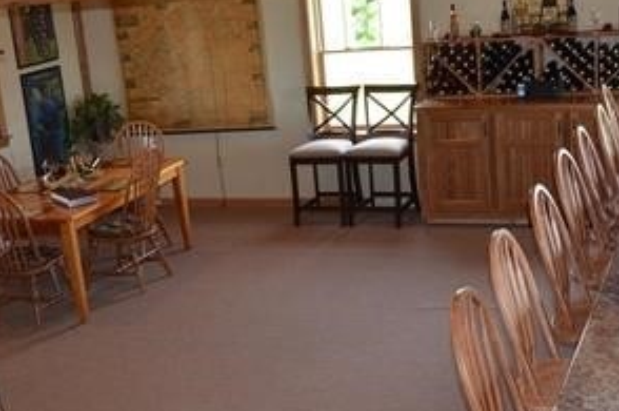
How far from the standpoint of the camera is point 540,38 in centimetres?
772

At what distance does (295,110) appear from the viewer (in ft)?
28.6

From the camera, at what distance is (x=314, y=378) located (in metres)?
5.30

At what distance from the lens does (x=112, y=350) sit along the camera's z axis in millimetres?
5962

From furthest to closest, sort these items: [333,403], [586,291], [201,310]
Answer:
1. [201,310]
2. [333,403]
3. [586,291]

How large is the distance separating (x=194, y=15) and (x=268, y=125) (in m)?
1.06

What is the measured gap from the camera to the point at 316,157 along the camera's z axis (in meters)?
7.94

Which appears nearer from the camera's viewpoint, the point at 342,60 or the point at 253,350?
the point at 253,350

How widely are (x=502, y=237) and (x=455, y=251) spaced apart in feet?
12.7

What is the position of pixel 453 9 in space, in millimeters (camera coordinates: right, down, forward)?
(1073, -1448, 8026)

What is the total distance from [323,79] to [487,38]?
1440 mm

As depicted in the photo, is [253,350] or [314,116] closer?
[253,350]

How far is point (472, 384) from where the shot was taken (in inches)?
109

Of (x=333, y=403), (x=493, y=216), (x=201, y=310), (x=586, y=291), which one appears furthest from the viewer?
(x=493, y=216)

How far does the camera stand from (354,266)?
713 centimetres

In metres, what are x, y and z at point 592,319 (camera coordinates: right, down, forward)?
(0.81, 0.32, 2.99)

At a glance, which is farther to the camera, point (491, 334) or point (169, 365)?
point (169, 365)

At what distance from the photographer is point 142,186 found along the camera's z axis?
7.06 metres

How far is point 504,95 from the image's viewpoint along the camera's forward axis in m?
7.88

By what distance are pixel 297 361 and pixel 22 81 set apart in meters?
3.88

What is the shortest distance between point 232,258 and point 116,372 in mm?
2097

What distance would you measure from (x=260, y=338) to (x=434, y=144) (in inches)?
97.2

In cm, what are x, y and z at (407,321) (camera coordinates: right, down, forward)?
(55, 66, 596)
